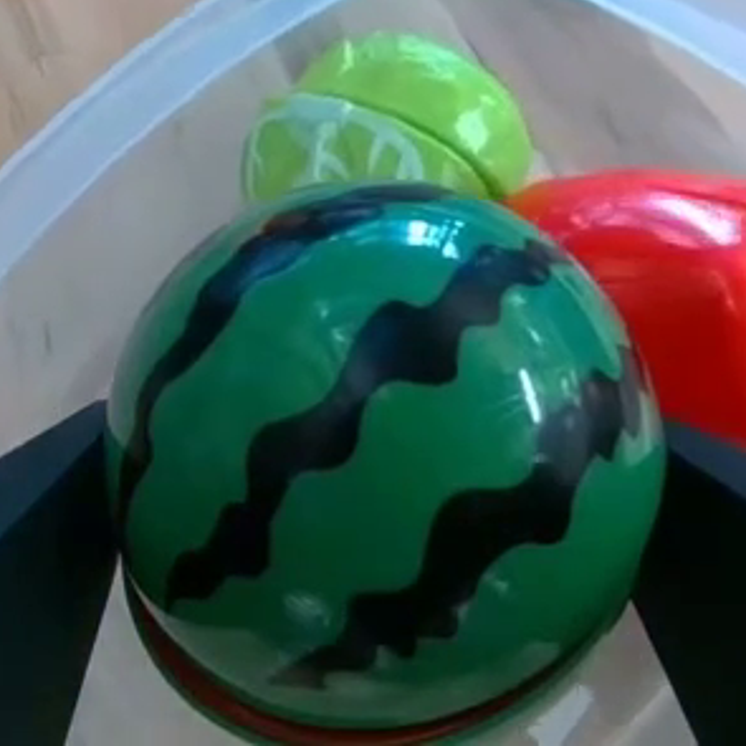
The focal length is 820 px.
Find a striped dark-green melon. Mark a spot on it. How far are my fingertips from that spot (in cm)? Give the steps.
Where the fingertips would meet: at (374, 434), depth ≈ 10.9 cm
Striped dark-green melon: at (383, 431), depth ≈ 6.6 cm
Forward = object depth − fingertip depth = 6.6 − 10.9 = -4.3 cm
Right of the fingertips ≈ -0.3 cm
Down from the fingertips ≈ -0.7 cm
Distance = √(forward² + right² + down²) = √((-4.3)² + (-0.3)² + (-0.7)²) = 4.4 cm
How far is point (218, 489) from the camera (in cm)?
6.9
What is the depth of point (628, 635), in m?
0.145
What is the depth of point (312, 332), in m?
0.069
